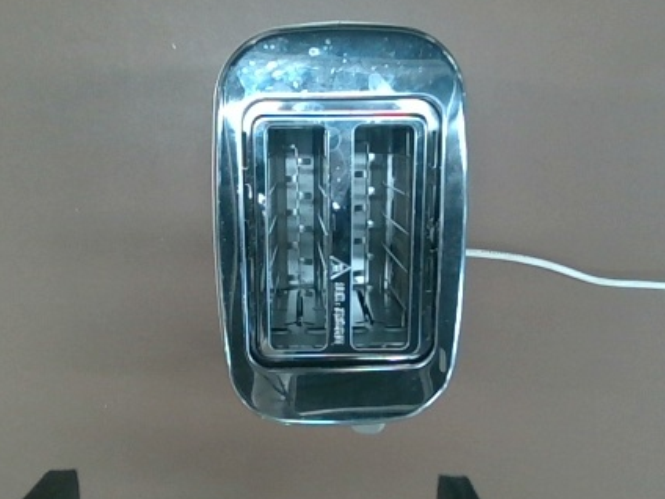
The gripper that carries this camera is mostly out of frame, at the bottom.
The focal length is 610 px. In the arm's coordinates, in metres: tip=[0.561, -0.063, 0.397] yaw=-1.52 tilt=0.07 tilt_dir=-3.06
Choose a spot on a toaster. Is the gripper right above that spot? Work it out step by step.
Toaster: at (339, 265)
Spot straight below the gripper: (281, 297)
Offset right in the image: about 0.036 m
Offset up in the image: about 0.020 m
Image right, in the arm's axes = (cos(yaw), sin(yaw)) = (cos(-1.52), sin(-1.52)) = (0.051, -0.999)
Image up, in the arm's axes = (-sin(yaw), cos(yaw)) = (0.999, 0.051)
Move = offset right * image right + offset up * image up = 0.036 * (0.051, -0.999) + 0.020 * (0.999, 0.051) = (0.022, -0.035) m
New position = tip + move = (0.561, -0.063) + (0.022, -0.035) = (0.583, -0.098) m
Length of the move = sqrt(0.022^2 + (-0.035)^2) = 0.041 m
Lined up (within 0.02 m)? 0.041 >= 0.02, so no
